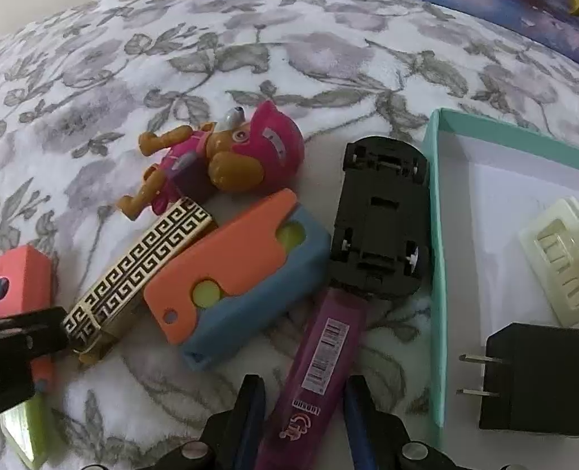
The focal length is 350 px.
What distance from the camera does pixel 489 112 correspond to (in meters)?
0.187

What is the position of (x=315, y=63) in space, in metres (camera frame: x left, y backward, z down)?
(-0.016, -0.206, -0.113)

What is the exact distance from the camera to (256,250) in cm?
12.4

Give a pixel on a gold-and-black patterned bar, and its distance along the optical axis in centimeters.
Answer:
(137,275), 12.8 centimeters

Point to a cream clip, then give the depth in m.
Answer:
(577, 258), 0.108 m

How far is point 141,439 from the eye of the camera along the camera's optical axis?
11.0cm

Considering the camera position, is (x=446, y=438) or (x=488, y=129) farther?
(x=488, y=129)

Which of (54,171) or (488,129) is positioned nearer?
(488,129)

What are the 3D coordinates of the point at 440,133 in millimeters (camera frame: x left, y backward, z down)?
(-73, -155, -53)

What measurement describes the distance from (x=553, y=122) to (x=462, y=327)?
18.6cm

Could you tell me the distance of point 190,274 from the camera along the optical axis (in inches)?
4.74

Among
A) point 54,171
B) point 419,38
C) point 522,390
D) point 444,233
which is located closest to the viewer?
point 522,390

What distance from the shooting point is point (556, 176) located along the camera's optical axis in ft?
0.509

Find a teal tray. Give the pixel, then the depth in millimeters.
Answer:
(433, 236), 120 millimeters

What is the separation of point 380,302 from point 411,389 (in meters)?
0.037

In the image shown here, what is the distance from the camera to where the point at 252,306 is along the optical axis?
116mm

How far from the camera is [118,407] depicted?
11.6 cm

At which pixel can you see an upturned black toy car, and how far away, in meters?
(379, 213), 0.124 meters

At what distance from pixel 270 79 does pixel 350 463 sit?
21.1 centimetres

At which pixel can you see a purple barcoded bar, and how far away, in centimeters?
(323, 354), 11.4 centimeters

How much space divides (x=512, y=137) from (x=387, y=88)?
0.082m

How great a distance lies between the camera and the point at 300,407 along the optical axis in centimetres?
10.6

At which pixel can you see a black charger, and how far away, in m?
(554,382), 0.084 m
